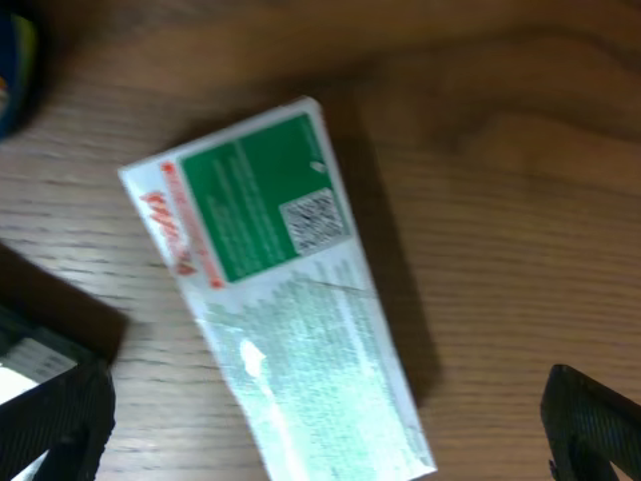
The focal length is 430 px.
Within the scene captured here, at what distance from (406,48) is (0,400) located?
0.150 m

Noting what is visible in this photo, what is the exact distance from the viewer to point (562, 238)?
0.149 meters

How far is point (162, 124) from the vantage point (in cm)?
12.7

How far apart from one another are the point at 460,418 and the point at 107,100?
6.41 inches

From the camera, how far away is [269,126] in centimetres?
10.7

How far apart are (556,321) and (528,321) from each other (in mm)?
11

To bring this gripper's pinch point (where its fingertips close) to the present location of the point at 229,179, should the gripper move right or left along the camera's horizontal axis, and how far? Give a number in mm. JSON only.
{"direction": "left", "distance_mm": 24}

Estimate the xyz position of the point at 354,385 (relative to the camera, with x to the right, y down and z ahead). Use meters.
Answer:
(0.010, 0.042, 0.124)

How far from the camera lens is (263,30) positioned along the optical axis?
0.123 m

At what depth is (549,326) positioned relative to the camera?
0.158 meters

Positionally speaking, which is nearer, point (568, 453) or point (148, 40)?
point (568, 453)

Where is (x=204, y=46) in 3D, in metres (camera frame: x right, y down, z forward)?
(-0.033, -0.055, 0.122)

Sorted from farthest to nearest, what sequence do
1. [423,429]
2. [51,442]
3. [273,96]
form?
[423,429], [273,96], [51,442]

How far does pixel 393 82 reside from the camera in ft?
0.426

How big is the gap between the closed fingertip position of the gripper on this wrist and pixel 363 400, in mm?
35

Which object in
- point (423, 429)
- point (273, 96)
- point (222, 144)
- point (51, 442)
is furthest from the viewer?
point (423, 429)

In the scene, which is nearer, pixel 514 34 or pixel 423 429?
pixel 514 34

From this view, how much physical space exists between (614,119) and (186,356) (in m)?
0.163

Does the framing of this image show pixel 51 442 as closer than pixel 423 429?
Yes

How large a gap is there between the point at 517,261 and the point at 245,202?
0.322 ft

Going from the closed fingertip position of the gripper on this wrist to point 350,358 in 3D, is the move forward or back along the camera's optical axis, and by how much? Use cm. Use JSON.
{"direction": "forward", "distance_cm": 2.7}

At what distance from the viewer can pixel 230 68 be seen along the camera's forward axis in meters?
0.125

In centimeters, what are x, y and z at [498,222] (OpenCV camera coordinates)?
(6.0, -0.6, 14.5)

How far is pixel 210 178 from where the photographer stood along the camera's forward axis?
0.107 meters

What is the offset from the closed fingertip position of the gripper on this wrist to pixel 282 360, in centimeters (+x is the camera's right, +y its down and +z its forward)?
(-1.2, -0.1, 2.5)

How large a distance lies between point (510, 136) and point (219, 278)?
0.101m

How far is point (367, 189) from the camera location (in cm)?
13.8
